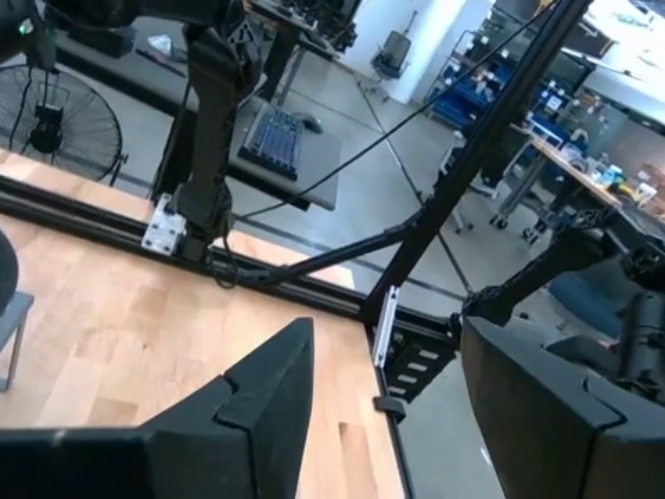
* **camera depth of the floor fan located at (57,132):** 187.8 cm
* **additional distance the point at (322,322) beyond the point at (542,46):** 19.6 cm
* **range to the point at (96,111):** 192.3 cm
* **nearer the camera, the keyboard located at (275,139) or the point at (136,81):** The point at (136,81)
